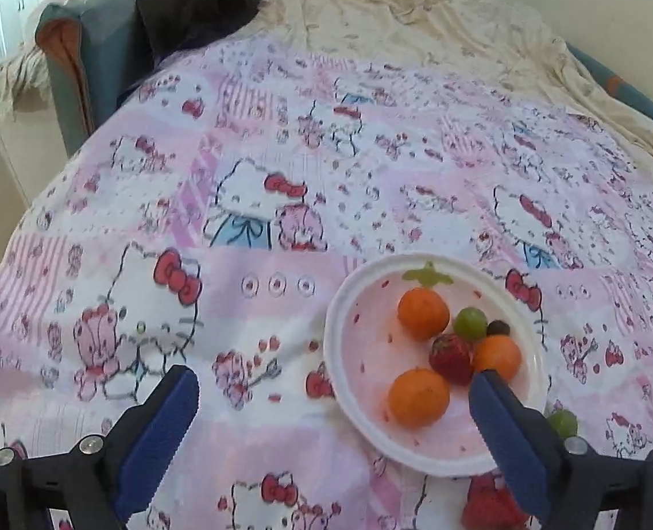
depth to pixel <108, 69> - 34.5 centimetres
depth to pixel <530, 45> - 102.0 centimetres
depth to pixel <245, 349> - 25.4 centimetres
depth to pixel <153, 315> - 23.5 centimetres
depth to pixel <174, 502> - 16.1 centimetres
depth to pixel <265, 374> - 24.4 centimetres
